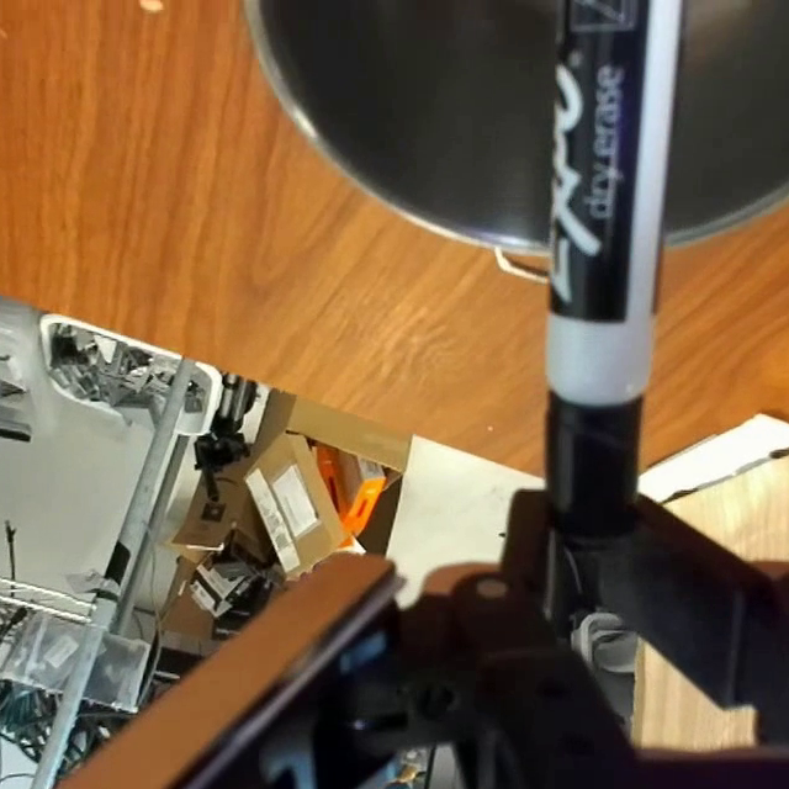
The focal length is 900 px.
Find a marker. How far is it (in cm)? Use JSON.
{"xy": [598, 451], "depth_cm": 15.0}
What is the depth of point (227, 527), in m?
2.318
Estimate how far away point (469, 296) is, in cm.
31.9
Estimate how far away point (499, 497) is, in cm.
237.4
